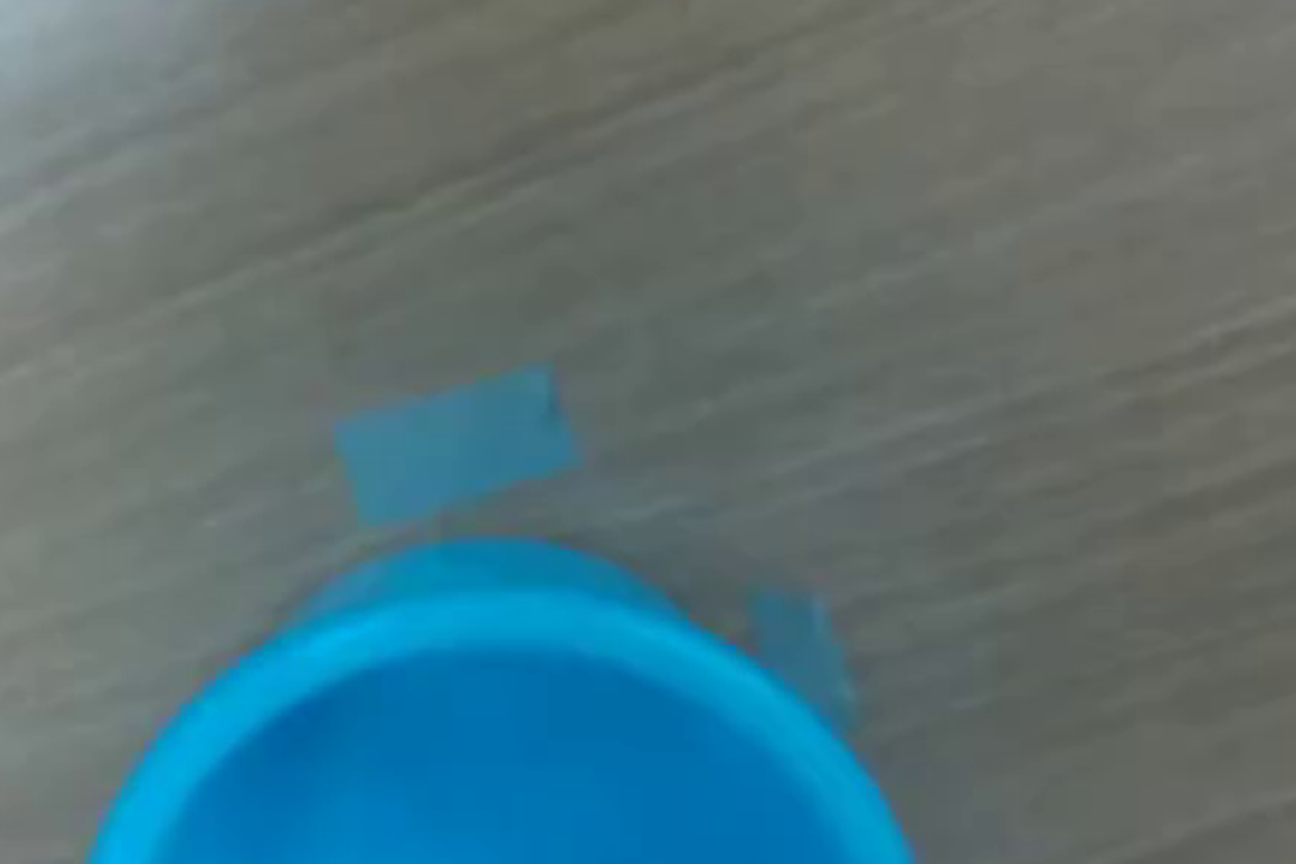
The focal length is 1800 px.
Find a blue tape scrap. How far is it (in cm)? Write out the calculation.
Pixel: (427, 457)
Opposite edges: (351, 479), (561, 409)
Size in pixels = sqrt((561 - 351)**2 + (479 - 409)**2) = 221 px
Real size ~ 3.3 cm
Depth = focal length * real size / size in pixels = 1800 * 3.3 / 221 = 26.9 cm
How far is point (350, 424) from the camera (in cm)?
26.8
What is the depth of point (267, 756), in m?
0.262
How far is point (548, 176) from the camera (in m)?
0.258
